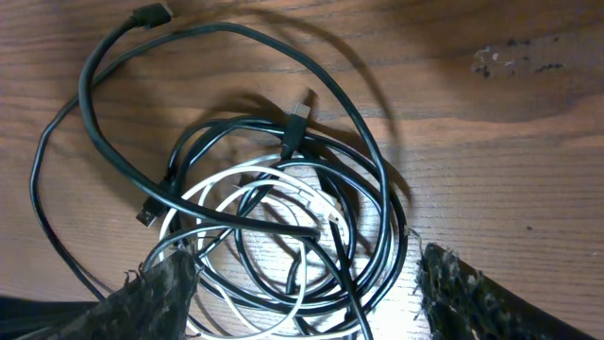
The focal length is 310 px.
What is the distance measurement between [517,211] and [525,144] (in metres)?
0.036

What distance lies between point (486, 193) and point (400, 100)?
68 mm

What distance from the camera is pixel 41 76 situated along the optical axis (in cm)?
23.6

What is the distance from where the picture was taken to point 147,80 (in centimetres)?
20.9

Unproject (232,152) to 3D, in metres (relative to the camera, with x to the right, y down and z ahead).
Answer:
(-0.044, -0.011, 0.203)

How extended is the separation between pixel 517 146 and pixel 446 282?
117 millimetres

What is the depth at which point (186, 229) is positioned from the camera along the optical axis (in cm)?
17.0

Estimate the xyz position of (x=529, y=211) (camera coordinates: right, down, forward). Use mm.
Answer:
(123, 23, 161)

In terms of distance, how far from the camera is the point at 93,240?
262 mm

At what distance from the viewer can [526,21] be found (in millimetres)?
143

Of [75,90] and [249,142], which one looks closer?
[249,142]

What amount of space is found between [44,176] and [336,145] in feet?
0.836

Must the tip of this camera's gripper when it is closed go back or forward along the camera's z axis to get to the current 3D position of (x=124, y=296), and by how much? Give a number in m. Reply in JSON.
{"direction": "back", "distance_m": 0.026}

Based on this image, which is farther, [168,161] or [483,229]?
[168,161]

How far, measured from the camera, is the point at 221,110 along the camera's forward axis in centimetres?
19.9

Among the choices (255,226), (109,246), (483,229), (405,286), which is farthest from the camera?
(109,246)

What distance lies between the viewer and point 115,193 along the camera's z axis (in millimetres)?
242

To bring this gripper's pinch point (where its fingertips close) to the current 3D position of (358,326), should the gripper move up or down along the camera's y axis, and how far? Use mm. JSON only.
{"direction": "down", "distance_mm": 63}

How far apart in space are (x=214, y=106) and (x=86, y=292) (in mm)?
226

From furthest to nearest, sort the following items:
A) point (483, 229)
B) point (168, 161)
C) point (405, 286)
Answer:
point (168, 161) > point (405, 286) > point (483, 229)

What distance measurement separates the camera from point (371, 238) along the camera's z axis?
190mm

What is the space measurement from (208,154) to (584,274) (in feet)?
0.749

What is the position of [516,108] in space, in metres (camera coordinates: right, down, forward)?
(0.109, -0.030, 0.152)

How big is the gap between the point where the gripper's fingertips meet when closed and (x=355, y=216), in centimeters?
10.1

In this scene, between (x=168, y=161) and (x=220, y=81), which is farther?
(x=168, y=161)

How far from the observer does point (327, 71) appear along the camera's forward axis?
17.4 centimetres

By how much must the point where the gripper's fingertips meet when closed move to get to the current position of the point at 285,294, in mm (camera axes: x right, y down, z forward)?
(-9, 54, 120)
